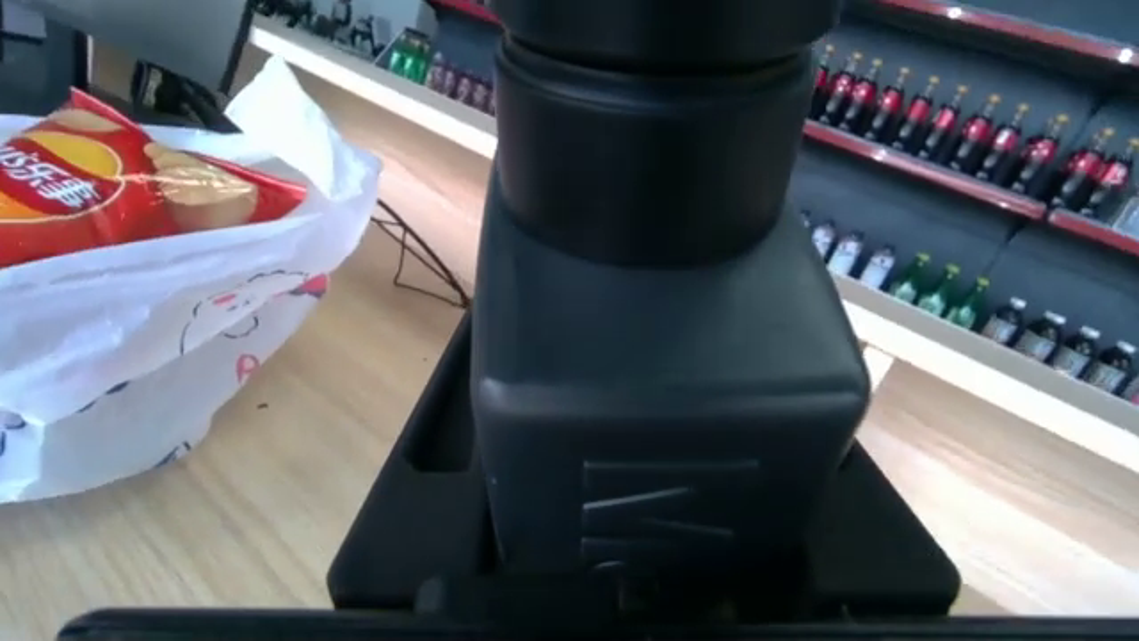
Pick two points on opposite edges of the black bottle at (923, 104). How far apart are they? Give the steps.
Physical size ≈ 20.5 cm
Endpoints: (902, 149), (936, 78)
Size in pixels = sqrt((936 - 902)^2 + (149 - 78)^2) = 79 px
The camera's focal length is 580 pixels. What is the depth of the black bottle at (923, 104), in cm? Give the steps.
Depth = focal length * physical size / size in pixels = 580 * 20.5 / 79 = 150.5 cm
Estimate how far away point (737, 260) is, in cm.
6.5
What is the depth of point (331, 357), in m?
0.414
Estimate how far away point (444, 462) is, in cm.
8.2
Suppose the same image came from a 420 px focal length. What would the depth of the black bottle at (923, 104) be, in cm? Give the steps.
Depth = focal length * physical size / size in pixels = 420 * 20.5 / 79 = 109.0 cm
